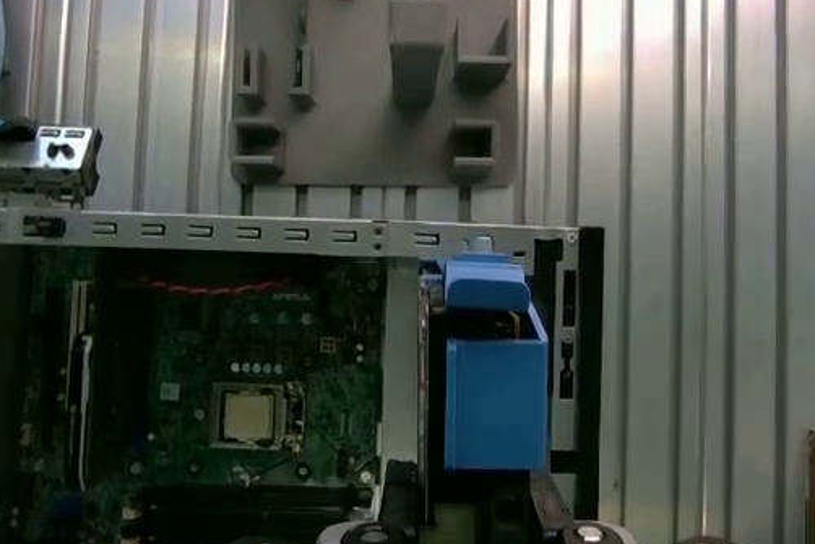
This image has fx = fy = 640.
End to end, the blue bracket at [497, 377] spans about 0.044 meters.
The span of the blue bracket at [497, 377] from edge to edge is 0.020 meters.
